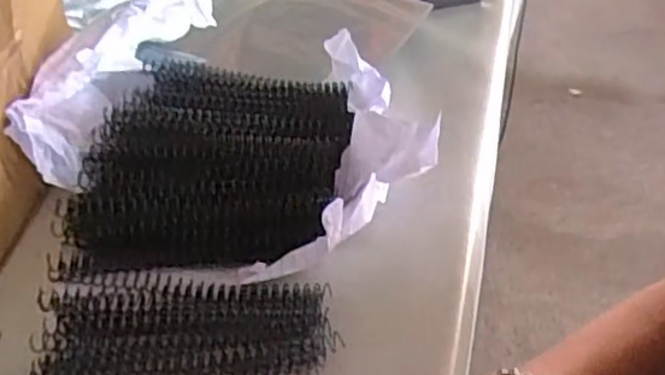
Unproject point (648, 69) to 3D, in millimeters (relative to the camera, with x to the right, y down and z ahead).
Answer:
(898, -332, 1867)

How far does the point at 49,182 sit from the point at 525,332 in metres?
1.050

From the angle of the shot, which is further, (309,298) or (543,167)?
(543,167)

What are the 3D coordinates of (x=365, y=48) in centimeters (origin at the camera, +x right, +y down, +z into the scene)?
(3.2, -12.9, 65.0)

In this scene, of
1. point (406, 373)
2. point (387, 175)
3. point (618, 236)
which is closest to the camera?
point (406, 373)

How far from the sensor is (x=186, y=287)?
44.4 cm

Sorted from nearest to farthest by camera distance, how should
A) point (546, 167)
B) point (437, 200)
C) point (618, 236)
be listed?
point (437, 200) < point (618, 236) < point (546, 167)

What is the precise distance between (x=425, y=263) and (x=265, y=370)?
12.5 centimetres

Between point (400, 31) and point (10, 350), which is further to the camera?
point (400, 31)

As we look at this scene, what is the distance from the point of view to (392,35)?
25.22 inches

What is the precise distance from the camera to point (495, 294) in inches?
55.11

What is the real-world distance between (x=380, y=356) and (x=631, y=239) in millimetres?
1229

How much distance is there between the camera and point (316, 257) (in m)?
0.446

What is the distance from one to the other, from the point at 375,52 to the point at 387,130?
0.183m

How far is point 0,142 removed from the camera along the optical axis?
19.01 inches

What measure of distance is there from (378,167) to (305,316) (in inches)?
4.06

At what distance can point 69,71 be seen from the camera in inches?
20.02

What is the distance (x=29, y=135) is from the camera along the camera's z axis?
48.7cm

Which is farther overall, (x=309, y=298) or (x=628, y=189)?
(x=628, y=189)

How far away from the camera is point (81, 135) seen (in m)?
0.510

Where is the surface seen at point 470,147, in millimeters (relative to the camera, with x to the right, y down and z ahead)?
(112, -32, 557)

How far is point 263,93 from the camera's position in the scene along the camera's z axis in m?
0.548

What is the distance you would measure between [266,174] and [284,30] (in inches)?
8.85
